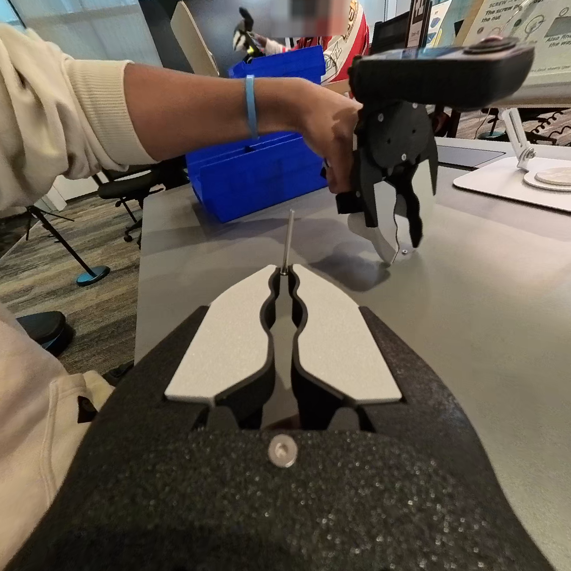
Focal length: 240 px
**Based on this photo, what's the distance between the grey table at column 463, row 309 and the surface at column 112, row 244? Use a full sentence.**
The distance of the grey table at column 463, row 309 from the surface at column 112, row 244 is about 292.5 centimeters.

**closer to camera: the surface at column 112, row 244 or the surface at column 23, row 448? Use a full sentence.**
Of the surface at column 112, row 244 and the surface at column 23, row 448, the one in front from the camera's view is the surface at column 23, row 448.

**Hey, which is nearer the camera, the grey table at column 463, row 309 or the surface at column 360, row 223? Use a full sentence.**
Looking at the grey table at column 463, row 309 and the surface at column 360, row 223, the camera sits closer to the grey table at column 463, row 309.

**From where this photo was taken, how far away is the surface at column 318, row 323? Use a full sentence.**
The surface at column 318, row 323 lies at roughly 8.7 centimeters from the camera.

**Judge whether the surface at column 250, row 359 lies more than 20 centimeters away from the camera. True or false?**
false

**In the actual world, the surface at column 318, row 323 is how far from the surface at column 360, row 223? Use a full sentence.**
distance from the surface at column 318, row 323 to the surface at column 360, row 223 is roughly 21.1 centimeters

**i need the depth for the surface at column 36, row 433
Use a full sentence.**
The distance between the lens and the surface at column 36, row 433 is 24.3 centimeters.

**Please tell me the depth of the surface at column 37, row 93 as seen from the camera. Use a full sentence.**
Along the camera's viewing axis, the surface at column 37, row 93 is 23.0 centimeters out.

